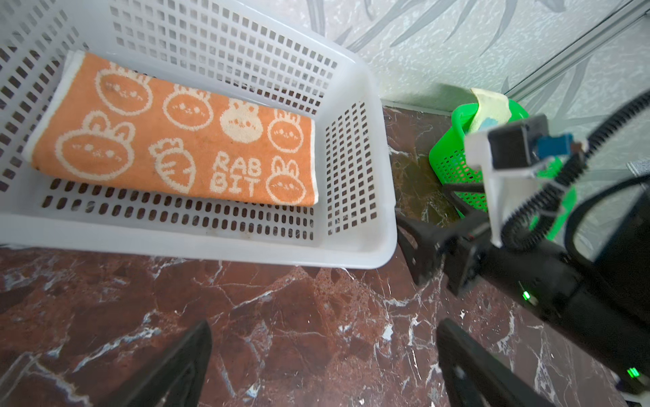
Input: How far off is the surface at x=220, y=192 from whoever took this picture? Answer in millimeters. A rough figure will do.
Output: approximately 250 mm
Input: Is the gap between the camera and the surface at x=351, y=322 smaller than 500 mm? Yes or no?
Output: yes
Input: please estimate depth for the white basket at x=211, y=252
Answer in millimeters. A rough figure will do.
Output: approximately 151 mm
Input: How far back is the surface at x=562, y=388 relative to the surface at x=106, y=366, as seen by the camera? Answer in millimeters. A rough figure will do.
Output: approximately 234 mm
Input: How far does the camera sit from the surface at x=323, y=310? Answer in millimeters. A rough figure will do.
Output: approximately 274 mm
